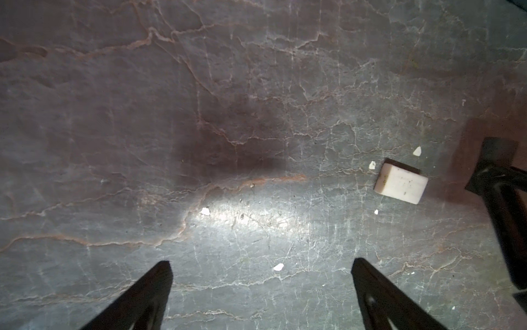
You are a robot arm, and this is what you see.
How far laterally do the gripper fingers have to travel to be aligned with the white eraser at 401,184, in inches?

Should be 5 in right.

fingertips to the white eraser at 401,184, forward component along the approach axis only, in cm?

7 cm along the approach axis.

